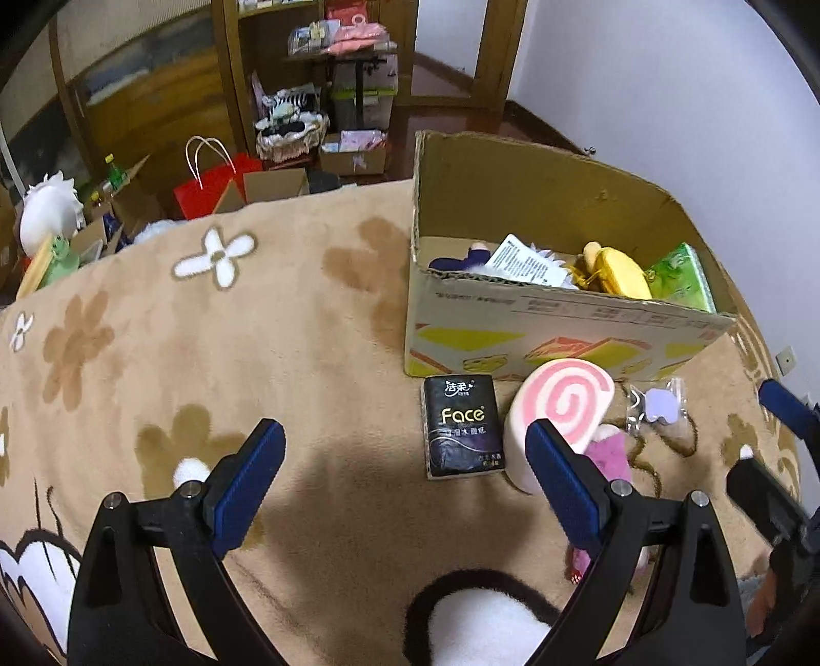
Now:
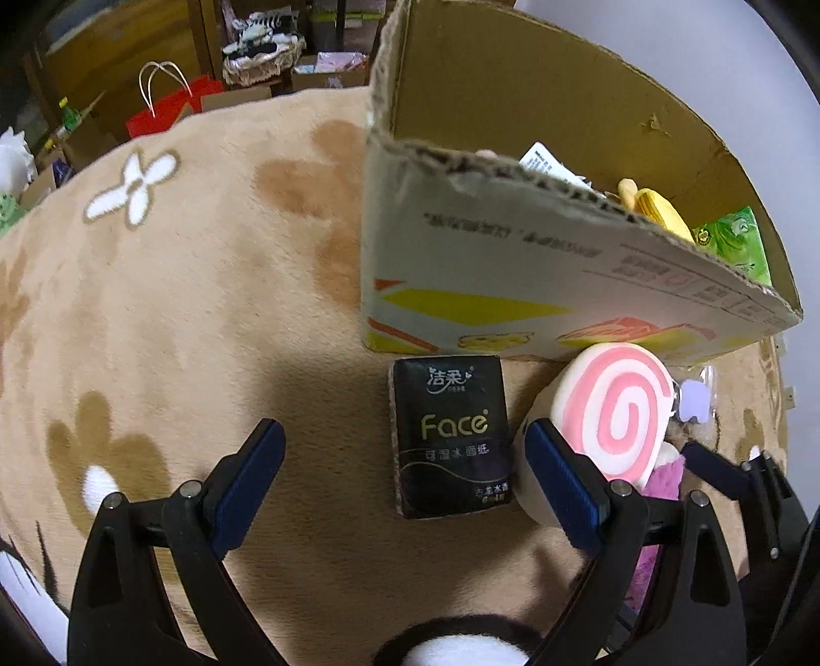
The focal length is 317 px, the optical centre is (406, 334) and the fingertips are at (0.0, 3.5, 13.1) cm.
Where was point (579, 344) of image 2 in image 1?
[539, 361]
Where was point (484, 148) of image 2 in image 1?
[477, 239]
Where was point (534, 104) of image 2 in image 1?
[510, 200]
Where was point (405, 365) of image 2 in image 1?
[431, 380]
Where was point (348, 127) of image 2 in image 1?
[385, 223]
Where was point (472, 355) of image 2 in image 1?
[473, 374]
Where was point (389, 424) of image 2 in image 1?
[422, 419]
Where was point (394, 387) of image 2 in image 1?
[424, 395]
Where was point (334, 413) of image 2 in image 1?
[386, 415]
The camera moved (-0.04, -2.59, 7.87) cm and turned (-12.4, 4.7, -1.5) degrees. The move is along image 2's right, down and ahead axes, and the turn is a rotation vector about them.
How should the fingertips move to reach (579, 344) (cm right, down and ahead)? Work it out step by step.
Same point in image 1: (539, 361)
Lens distortion: significant, but it mostly cancels in the depth
Without the rotation = (539, 361) rotated by (12.4, -4.7, 1.5) degrees = (510, 295)
Shift in x = 510 - 579 = -69 px
Pixels from centre = 510 - 406 = 104 px
Depth = (focal length * move right - pixels from centre * move ahead) / shift = (317 * (-0.04) - 104 * 7.87) / (-69) = (-12.68 - 818.48) / (-69) = -831.16 / (-69) = 12.0 cm
Right of the camera ~ 7.3 cm
Down from the camera ~ 0.4 cm
From the fingertips = (right, down, depth) - fingertips = (7.3, 0.4, 12.0) - (0.0, 3.5, 13.1) = (7.3, -3.1, -1.1) cm
Is that point where the fingertips would close? no
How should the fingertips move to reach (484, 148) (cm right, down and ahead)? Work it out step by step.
Same point in image 1: (477, 239)
Lens distortion: too large to triangulate
Depth ~ 17.9 cm
Right of the camera ~ 5.2 cm
Down from the camera ~ -12.3 cm
From the fingertips = (right, down, depth) - fingertips = (5.2, -12.3, 17.9) - (0.0, 3.5, 13.1) = (5.2, -15.8, 4.8) cm
Is that point where the fingertips would close? no
